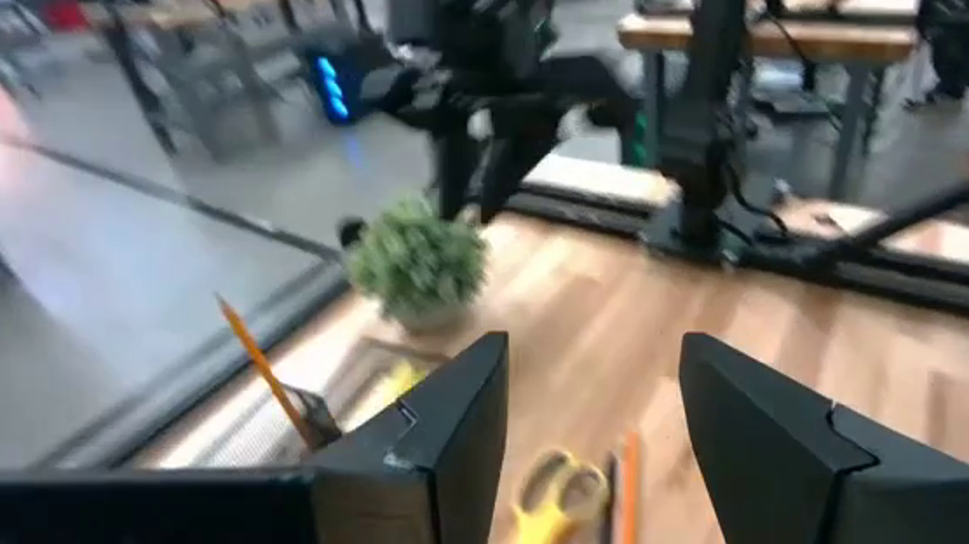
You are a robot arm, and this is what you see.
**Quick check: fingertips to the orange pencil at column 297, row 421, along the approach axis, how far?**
The orange pencil at column 297, row 421: 0.287 m.

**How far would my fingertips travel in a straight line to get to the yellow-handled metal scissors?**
It's 0.388 m.

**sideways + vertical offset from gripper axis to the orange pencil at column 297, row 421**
About 0.221 m to the left and 0.221 m down.

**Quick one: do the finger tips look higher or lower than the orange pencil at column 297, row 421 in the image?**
The finger tips are higher in the image.

